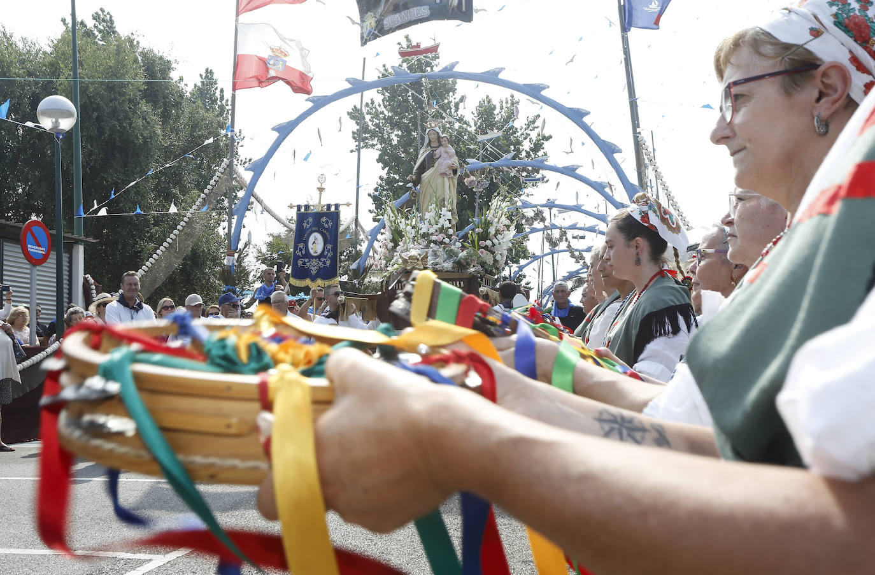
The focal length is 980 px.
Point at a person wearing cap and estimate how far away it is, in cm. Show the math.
Position in the image: (653, 293)
Edges: (640, 193), (654, 377)
Span in pixels = √((654 - 640)² + (377 - 193)²) = 185 px
Physical span ≈ 55.0 cm
Distance = focal length · physical span / span in pixels = 980 · 55.0 / 185 = 291.4 cm
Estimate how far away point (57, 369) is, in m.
1.663
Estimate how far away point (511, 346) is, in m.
2.103
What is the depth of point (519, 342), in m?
2.069
